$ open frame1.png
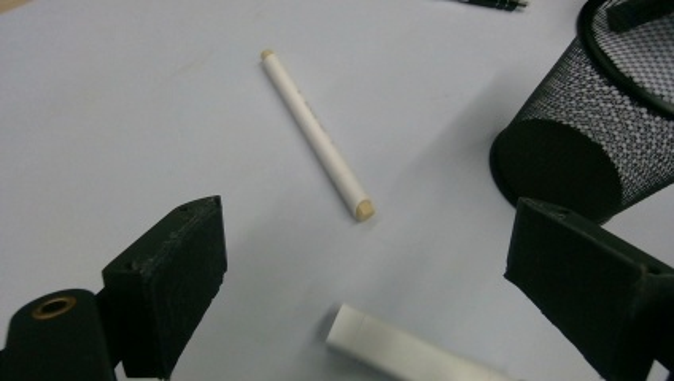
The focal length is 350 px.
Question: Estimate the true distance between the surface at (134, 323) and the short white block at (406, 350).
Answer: 12.3 cm

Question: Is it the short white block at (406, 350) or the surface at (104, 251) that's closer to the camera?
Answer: the short white block at (406, 350)

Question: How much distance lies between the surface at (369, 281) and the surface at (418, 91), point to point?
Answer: 14.8 cm

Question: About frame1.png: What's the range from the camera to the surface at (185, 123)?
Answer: 23.2 cm

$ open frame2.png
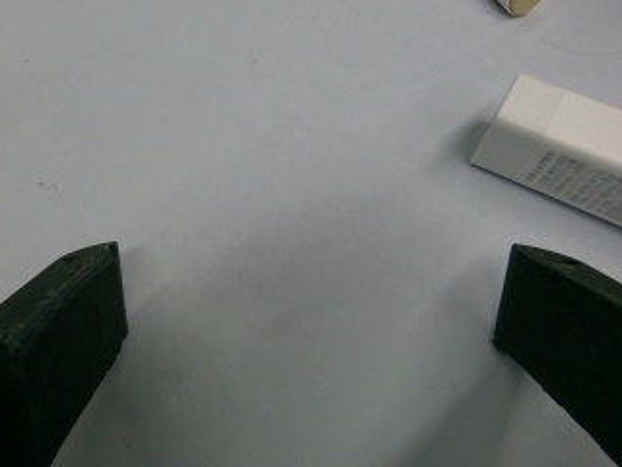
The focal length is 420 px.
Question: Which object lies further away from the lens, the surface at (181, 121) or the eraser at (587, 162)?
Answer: the surface at (181, 121)

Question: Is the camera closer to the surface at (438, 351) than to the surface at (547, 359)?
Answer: no

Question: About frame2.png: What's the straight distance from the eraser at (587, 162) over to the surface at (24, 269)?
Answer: 14.3 cm

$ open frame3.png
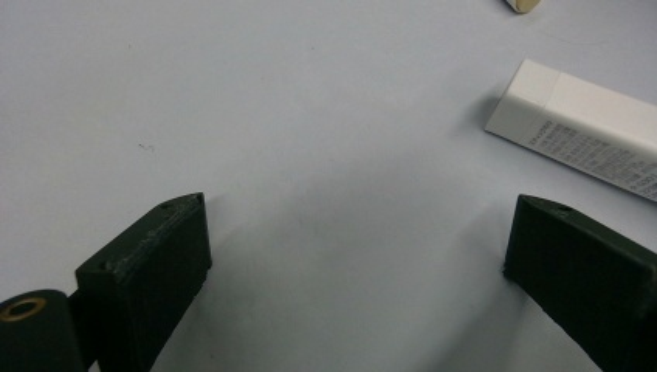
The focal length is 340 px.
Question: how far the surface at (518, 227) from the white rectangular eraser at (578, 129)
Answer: 4.1 cm

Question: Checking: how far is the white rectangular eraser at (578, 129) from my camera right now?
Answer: 10.0 cm

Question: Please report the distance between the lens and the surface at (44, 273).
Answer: 10.1 cm

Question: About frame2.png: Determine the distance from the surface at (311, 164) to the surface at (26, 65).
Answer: 10.4 cm

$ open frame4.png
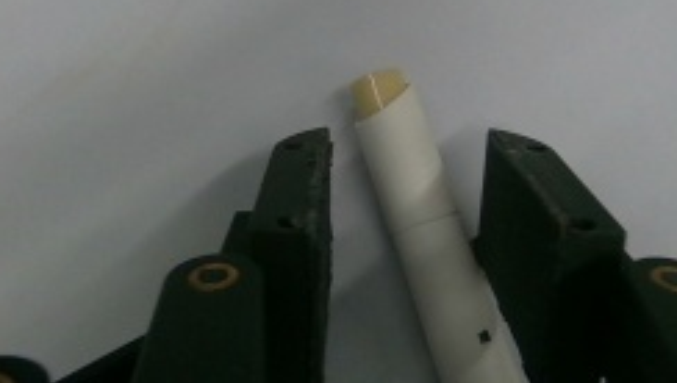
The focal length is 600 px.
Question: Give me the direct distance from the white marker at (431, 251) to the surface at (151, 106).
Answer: 6.2 cm

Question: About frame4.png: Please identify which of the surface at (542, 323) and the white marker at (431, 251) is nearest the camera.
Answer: the surface at (542, 323)

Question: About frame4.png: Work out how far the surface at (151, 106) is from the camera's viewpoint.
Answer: 11.9 cm

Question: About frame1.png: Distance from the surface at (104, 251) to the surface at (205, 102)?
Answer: 11.5 cm

